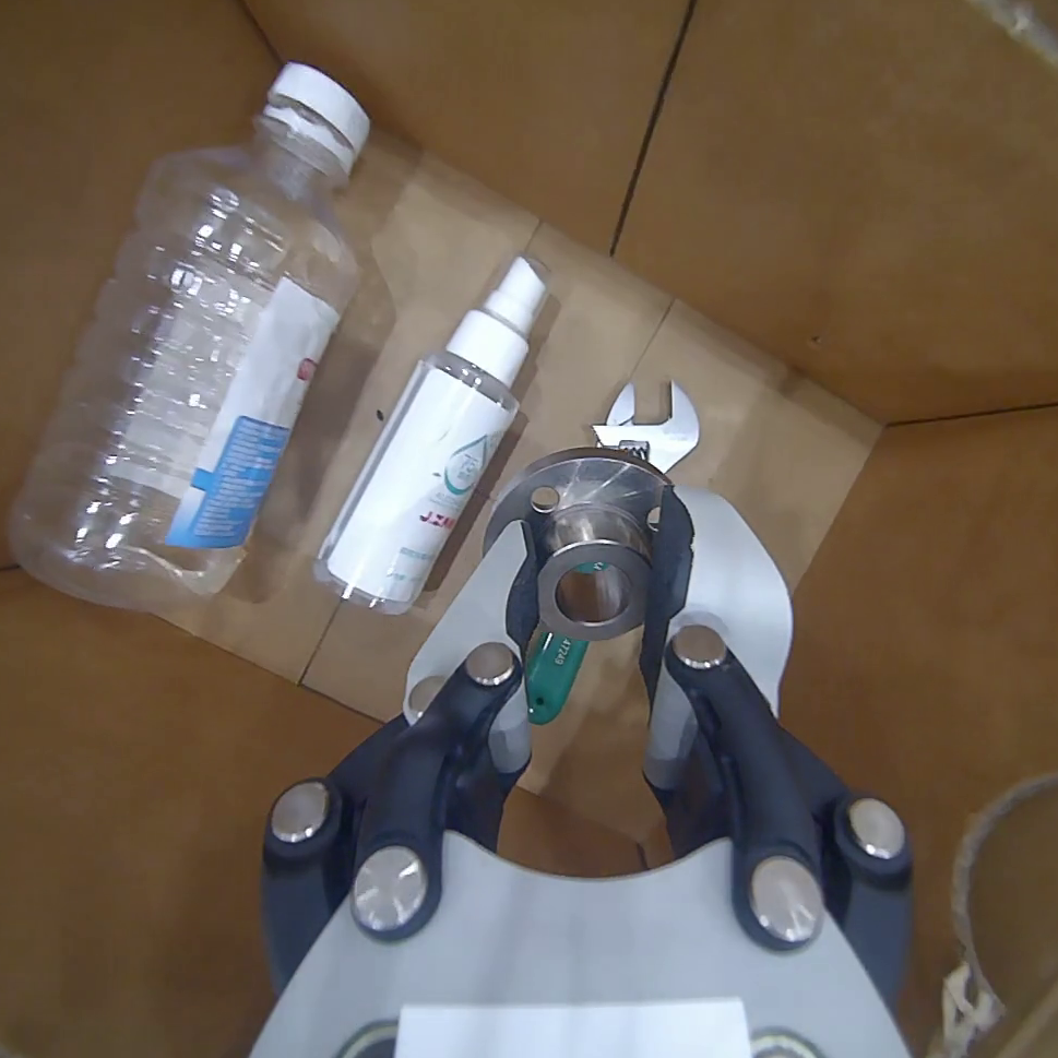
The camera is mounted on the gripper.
Input: distance the white spray bottle at (435, 460) and the adjustable wrench at (672, 438)
Output: about 9 cm
Input: real length of the white spray bottle at (435, 460)?
Output: about 14 cm
Input: So which is further, the adjustable wrench at (672, 438) or the metal flanged fitting at (590, 570)?
Output: the adjustable wrench
Input: I want to know how far the white spray bottle at (435, 460) is from the camera.
Output: about 18 cm
Input: Give your best guess for how wide the white spray bottle at (435, 460) is.
Output: about 4 cm
